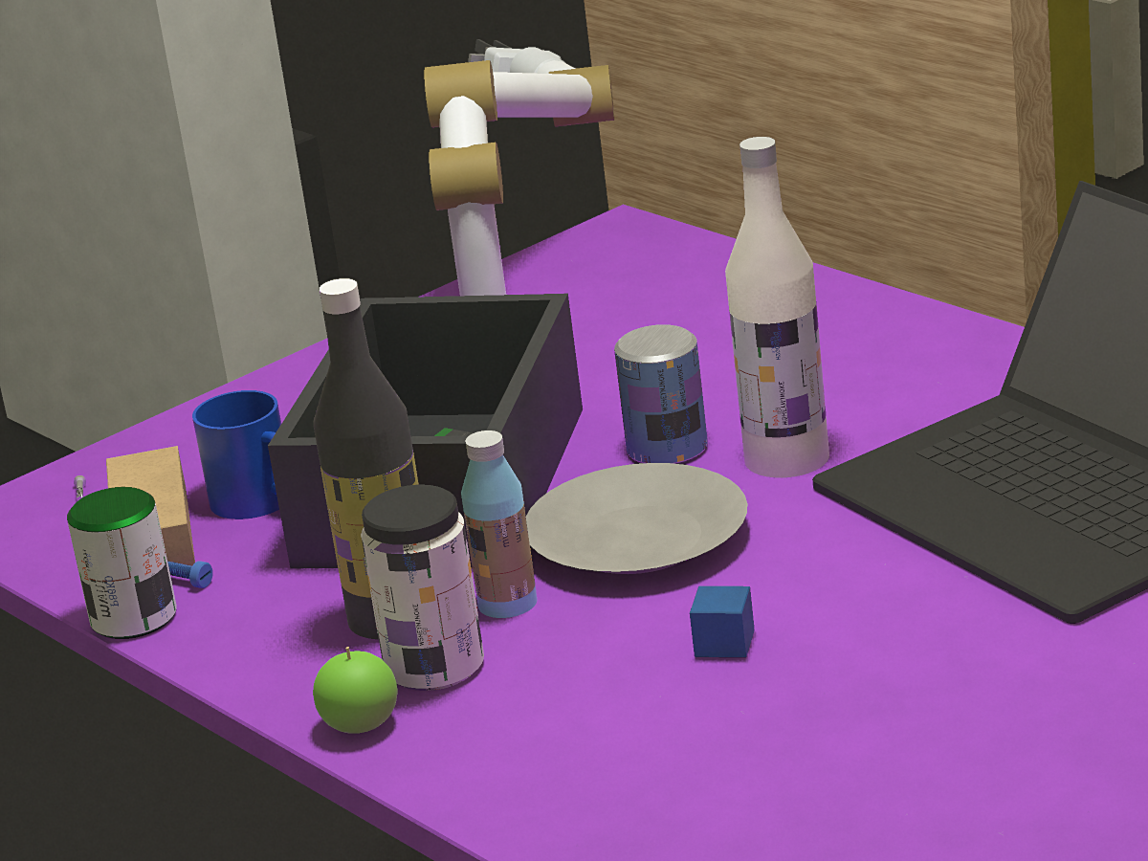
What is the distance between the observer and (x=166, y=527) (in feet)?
8.184

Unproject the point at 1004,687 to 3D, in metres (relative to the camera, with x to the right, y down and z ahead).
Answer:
(0.328, 0.196, 2.191)

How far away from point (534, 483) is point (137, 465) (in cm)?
37.2

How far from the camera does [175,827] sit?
387.4cm

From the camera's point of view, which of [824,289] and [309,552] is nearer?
[309,552]

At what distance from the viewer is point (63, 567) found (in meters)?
2.544

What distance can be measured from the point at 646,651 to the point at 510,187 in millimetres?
3600

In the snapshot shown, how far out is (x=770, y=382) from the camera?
8.194 feet

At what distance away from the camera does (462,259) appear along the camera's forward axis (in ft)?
9.142

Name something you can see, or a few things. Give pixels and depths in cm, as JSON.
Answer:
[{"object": "plate", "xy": [635, 518], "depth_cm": 249.5}, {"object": "bolt", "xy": [193, 572], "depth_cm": 246.9}]

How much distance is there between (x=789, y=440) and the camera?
99.28 inches

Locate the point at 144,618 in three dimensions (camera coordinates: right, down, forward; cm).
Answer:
(-35.9, 15.7, 240.7)

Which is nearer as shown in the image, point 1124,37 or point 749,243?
point 749,243

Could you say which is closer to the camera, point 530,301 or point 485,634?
point 485,634

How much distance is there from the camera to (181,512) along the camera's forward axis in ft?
8.253

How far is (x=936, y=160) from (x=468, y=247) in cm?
89.0

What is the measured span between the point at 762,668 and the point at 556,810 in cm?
23.5

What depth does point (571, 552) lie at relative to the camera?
244.8cm
